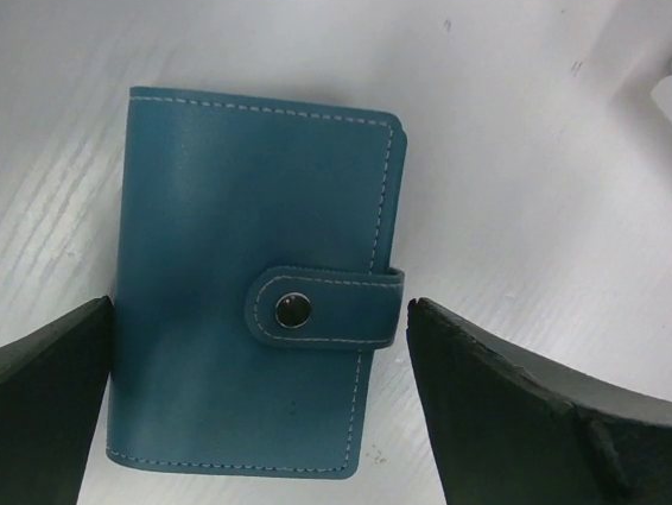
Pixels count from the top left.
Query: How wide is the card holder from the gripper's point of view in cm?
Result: Approx. 7.3cm.
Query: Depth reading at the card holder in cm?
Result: Approx. 12.8cm.
